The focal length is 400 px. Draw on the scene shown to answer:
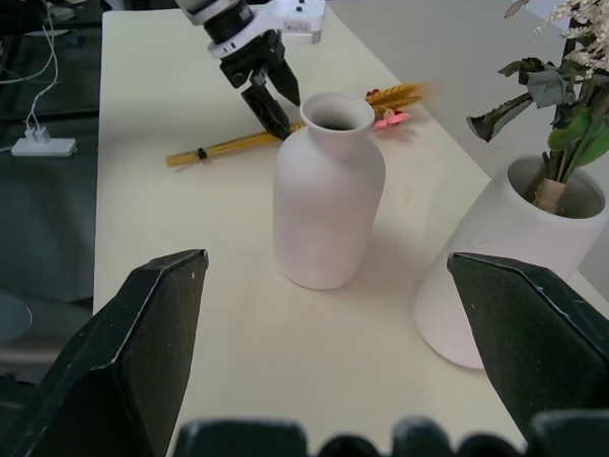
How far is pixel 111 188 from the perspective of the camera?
39.3cm

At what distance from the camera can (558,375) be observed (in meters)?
0.066

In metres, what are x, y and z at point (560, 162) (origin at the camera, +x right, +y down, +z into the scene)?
(0.132, -0.034, 0.207)

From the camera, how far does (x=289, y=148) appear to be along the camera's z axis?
0.260 meters

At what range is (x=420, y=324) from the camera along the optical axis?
0.289 m

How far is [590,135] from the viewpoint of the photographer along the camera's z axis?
192 millimetres

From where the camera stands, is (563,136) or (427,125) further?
(427,125)

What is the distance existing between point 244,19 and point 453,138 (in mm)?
282

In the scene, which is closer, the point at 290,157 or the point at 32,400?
the point at 32,400

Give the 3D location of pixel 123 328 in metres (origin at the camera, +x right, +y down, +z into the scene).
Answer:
(-0.028, 0.015, 0.061)

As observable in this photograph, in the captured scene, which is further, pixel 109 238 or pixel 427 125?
pixel 427 125

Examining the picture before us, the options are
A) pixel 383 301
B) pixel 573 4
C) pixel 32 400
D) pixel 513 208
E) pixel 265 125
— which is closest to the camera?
pixel 32 400

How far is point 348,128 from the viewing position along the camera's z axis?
25.7 cm

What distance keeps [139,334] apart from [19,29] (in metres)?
0.403

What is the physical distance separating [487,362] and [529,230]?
15.1cm

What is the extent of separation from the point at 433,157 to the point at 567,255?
0.868 ft

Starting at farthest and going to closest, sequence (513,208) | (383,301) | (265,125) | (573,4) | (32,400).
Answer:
(265,125), (383,301), (513,208), (573,4), (32,400)

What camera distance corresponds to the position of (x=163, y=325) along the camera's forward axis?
7.1 cm

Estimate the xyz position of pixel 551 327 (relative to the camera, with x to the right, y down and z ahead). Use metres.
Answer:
(0.041, 0.017, 0.067)

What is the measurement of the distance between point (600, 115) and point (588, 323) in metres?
0.164

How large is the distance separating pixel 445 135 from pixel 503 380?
1.494 ft

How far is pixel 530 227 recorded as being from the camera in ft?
0.693

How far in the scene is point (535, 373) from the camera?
0.233 feet
